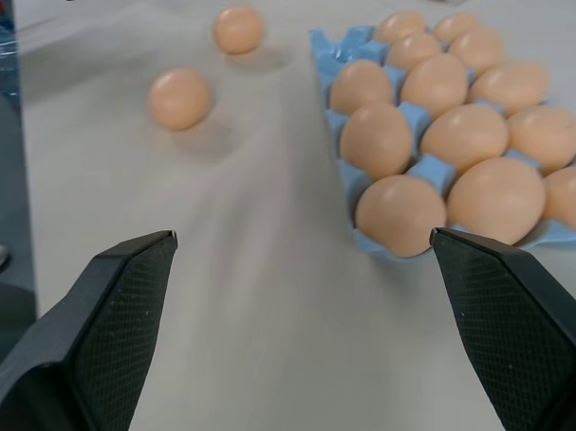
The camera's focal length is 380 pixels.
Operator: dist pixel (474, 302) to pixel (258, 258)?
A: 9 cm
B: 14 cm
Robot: B
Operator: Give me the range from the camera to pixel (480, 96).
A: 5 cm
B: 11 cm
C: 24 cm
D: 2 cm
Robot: C
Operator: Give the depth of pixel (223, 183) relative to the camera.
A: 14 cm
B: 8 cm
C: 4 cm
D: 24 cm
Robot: D
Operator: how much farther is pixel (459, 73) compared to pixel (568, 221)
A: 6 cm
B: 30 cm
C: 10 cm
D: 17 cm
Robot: A
